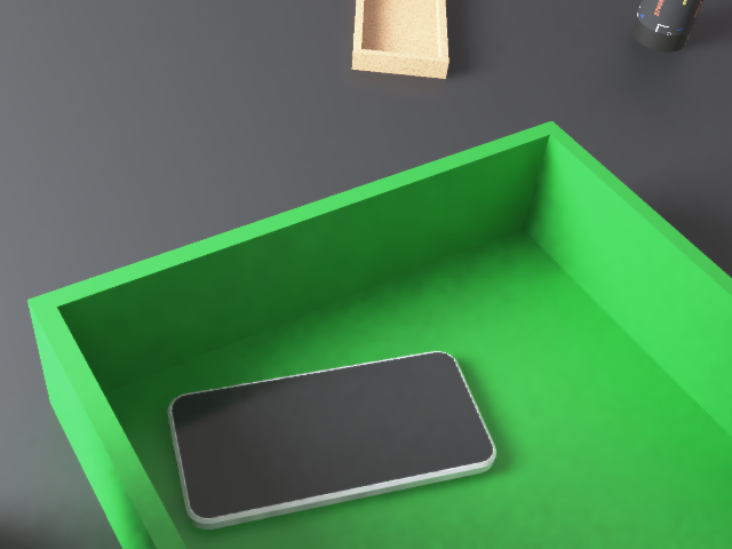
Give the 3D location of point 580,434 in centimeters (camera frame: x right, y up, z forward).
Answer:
(10.8, -8.1, 48.9)

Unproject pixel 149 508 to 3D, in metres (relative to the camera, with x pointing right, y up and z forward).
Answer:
(-0.080, -0.086, 0.356)

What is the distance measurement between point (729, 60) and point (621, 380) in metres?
0.360

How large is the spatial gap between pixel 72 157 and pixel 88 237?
2.87 inches

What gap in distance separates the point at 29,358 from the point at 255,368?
11.4cm

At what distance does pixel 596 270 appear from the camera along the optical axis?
545 mm

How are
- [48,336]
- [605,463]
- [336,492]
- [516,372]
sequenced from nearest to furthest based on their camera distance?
[48,336]
[336,492]
[605,463]
[516,372]

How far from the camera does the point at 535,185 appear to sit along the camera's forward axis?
56.6 cm

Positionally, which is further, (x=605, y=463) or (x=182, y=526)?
(x=605, y=463)

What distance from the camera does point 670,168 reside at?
0.653m

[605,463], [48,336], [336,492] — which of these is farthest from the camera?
[605,463]

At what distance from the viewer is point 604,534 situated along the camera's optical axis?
450 millimetres

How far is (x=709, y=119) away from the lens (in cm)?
69.7

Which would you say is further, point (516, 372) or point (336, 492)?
point (516, 372)

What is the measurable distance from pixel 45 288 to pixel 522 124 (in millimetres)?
337

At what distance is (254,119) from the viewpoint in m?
0.644

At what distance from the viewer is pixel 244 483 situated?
0.440 m

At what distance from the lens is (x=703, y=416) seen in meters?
0.504

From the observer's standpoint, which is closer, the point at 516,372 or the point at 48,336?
the point at 48,336

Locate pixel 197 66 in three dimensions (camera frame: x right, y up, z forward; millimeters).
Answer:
(-118, 145, 679)

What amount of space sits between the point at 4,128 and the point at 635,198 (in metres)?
0.388

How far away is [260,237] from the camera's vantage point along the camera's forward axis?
462mm

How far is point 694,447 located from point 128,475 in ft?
0.935
